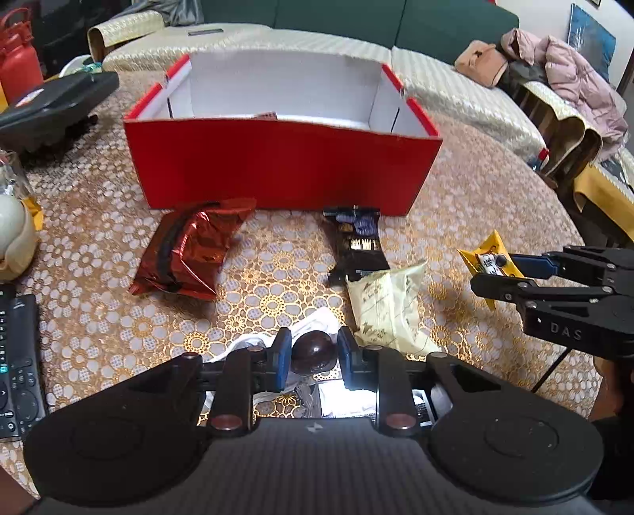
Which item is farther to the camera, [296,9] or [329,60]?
[296,9]

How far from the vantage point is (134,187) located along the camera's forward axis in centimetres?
29.3

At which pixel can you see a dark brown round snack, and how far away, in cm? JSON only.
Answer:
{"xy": [314, 355], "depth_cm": 14.2}

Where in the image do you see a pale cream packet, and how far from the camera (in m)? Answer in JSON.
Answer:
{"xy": [390, 305], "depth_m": 0.197}

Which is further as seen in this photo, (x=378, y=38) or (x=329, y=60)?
(x=378, y=38)

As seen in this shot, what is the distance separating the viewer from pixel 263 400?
18.9cm

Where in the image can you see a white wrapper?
[317,321]

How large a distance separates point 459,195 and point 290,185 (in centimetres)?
23.9

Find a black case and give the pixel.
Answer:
(52, 107)

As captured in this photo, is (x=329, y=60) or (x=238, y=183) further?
(x=329, y=60)

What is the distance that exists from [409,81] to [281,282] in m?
0.928

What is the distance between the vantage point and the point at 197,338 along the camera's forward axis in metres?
0.209

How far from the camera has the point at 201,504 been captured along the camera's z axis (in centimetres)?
3.5

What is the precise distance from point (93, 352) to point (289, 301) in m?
0.173

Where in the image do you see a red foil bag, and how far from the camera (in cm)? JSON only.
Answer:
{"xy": [190, 250], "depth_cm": 19.7}

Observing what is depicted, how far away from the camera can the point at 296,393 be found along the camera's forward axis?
19.4cm

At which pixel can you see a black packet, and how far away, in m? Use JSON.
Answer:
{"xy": [357, 242], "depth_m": 0.245}

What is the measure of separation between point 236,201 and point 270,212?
59 millimetres

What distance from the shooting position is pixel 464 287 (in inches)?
10.63

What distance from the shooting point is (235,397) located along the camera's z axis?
0.228ft

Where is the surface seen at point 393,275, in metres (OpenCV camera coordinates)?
(0.058, 0.009, 0.211)

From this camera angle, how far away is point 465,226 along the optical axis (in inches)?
12.71

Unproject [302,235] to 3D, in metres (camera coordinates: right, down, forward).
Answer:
(-0.010, -0.027, 0.280)
